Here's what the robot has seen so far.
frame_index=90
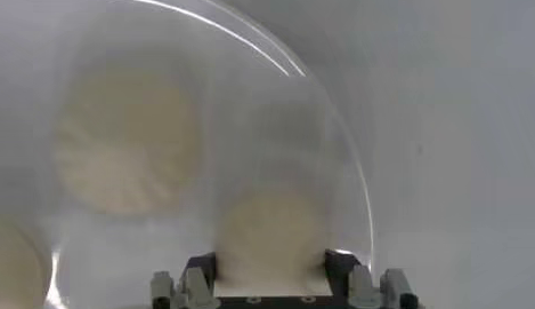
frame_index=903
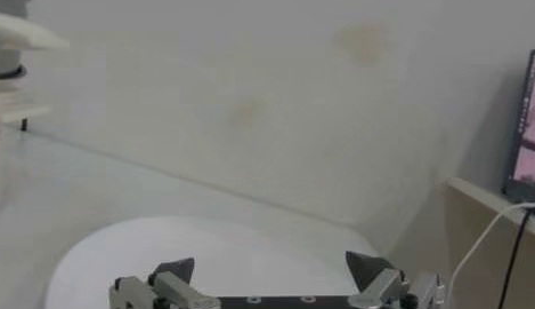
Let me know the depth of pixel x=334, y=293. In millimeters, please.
430
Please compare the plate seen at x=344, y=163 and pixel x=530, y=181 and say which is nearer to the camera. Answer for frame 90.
plate seen at x=344, y=163
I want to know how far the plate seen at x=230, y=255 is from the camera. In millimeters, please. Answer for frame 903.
435
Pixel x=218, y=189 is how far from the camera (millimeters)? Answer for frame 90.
245
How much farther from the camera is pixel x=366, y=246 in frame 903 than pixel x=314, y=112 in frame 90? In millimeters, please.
416
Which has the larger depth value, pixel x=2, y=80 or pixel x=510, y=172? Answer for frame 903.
pixel x=510, y=172
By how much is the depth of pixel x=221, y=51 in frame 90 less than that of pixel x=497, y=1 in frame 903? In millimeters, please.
445
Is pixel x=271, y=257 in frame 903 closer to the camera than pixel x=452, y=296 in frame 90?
No.
